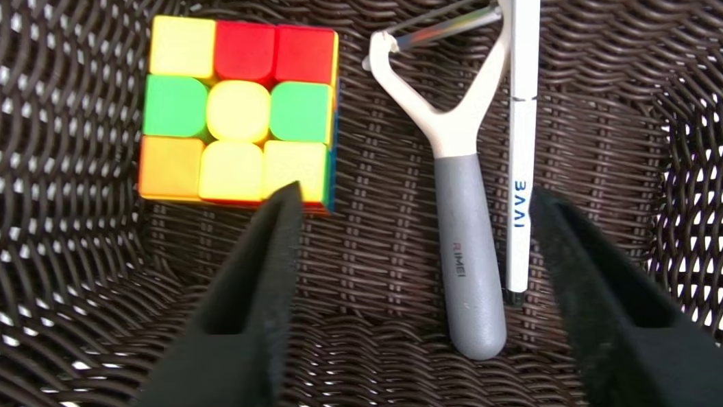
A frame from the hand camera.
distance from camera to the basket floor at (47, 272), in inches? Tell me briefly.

I'd say 5.9 in.

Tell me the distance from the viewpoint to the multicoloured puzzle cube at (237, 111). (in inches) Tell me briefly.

5.4 in, roughly.

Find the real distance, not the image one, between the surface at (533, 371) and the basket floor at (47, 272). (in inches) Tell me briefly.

Just about 7.4 in.

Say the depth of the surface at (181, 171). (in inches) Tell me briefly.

The depth is 5.3 in.

